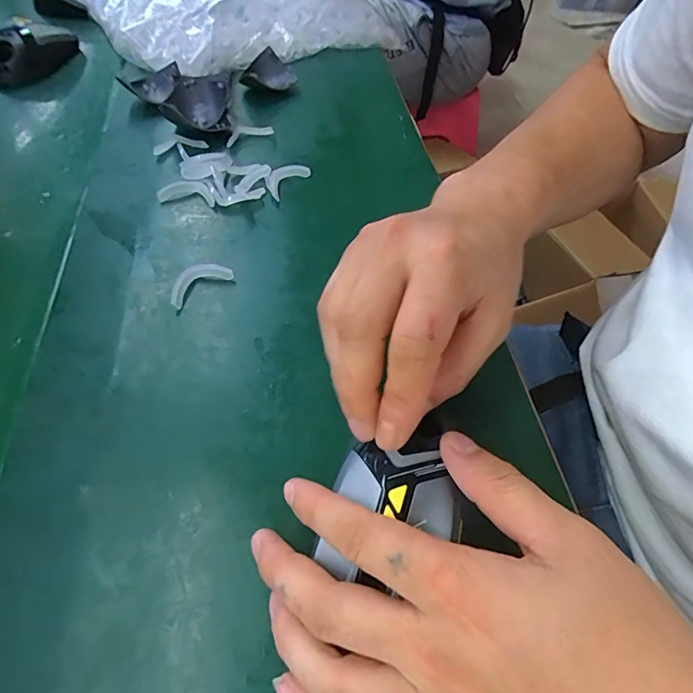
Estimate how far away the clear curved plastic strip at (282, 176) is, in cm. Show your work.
Edge pixels: (271, 196), (308, 167)
Physical size: about 4.0 cm
Apparent size = sqrt((308 - 271)^2 + (196 - 167)^2) = 47 px
Focal length: about 450 px
Distance = focal length * physical size / apparent size = 450 * 4.0 / 47 = 38.3 cm
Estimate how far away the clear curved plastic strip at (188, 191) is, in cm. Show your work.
Edge pixels: (156, 192), (214, 198)
Physical size: about 4.8 cm
Apparent size = sqrt((214 - 156)^2 + (198 - 192)^2) = 58 px
Distance = focal length * physical size / apparent size = 450 * 4.8 / 58 = 37.2 cm
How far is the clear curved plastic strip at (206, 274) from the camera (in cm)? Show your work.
Edge pixels: (170, 303), (231, 270)
Physical size: about 4.9 cm
Apparent size = sqrt((231 - 170)^2 + (303 - 270)^2) = 69 px
Distance = focal length * physical size / apparent size = 450 * 4.9 / 69 = 32.0 cm
